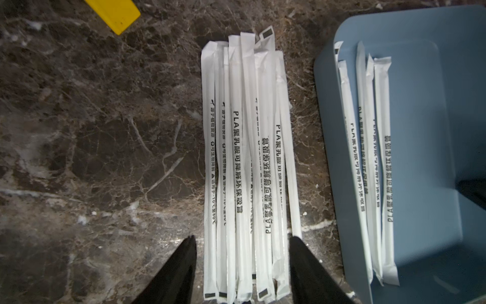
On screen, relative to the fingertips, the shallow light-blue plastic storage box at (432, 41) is higher.
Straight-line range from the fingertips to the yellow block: 19.9 centimetres.
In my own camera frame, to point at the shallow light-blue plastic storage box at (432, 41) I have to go up.
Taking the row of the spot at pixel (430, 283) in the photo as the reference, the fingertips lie above it.
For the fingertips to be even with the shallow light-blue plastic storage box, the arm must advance 17.0 centimetres.
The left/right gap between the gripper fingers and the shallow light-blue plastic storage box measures 23.1 centimetres right.
